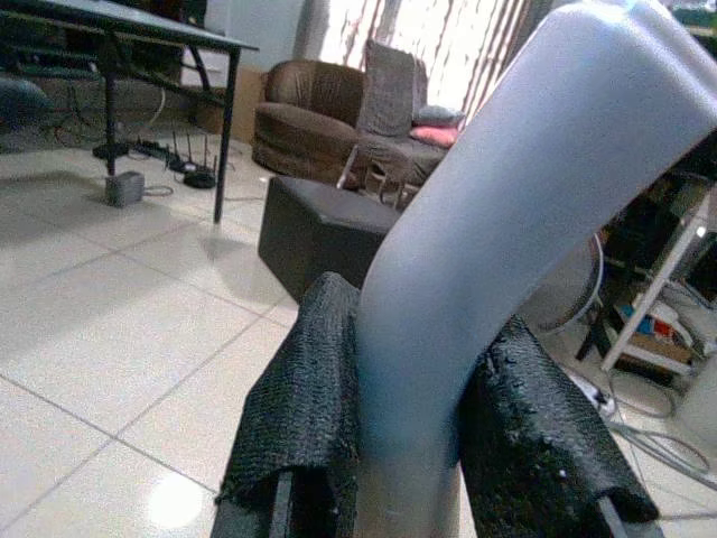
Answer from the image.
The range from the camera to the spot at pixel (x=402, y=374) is 6.9 cm.
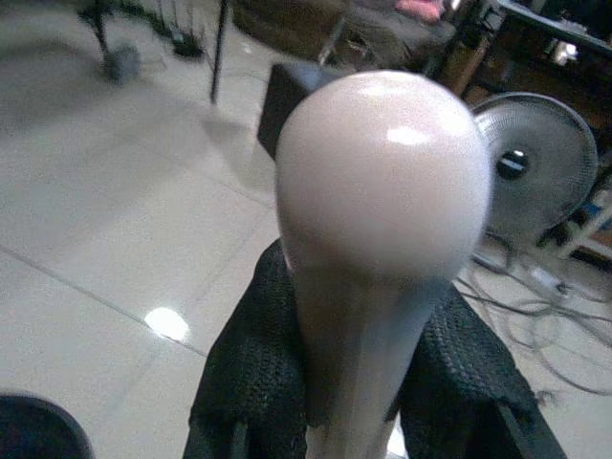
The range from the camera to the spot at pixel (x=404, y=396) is 7.1 cm.
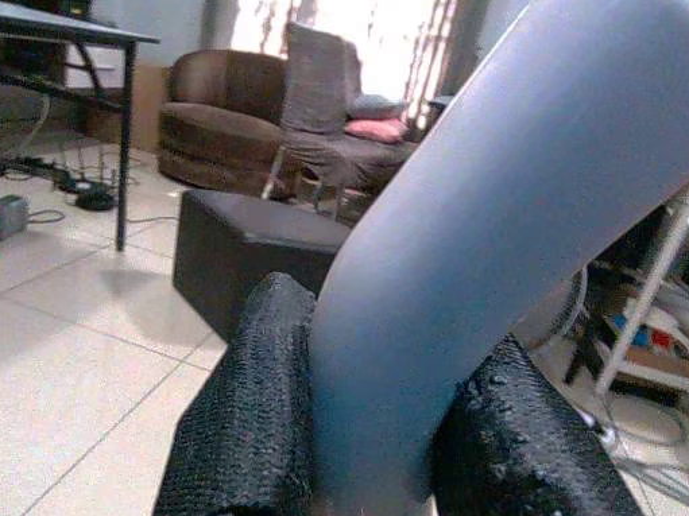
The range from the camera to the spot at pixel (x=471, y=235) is 6.2 cm.
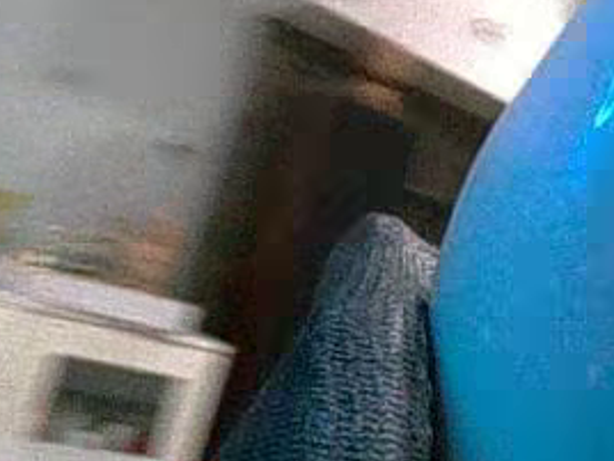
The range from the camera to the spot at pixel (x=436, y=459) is 7.4 cm.
